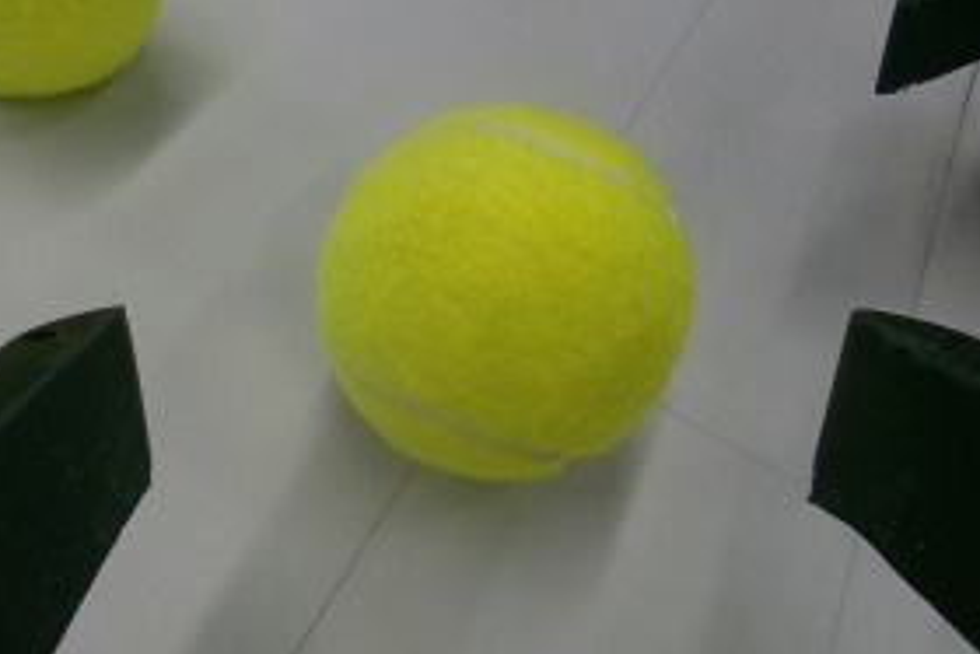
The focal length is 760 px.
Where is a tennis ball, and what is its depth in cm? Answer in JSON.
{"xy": [509, 253], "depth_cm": 11.0}
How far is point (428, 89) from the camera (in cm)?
21.5
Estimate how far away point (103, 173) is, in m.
0.18
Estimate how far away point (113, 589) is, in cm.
13.4
